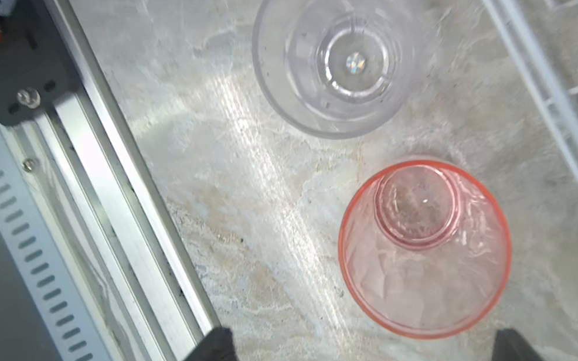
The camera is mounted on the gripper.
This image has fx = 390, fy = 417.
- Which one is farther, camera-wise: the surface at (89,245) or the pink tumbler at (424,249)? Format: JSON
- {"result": "surface at (89,245)"}
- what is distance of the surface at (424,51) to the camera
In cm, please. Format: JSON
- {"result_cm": 25}
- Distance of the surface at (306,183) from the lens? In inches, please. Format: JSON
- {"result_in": 12}
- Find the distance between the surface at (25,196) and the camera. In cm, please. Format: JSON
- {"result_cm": 36}
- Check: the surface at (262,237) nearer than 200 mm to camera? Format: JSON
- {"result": false}
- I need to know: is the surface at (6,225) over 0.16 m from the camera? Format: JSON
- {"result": true}
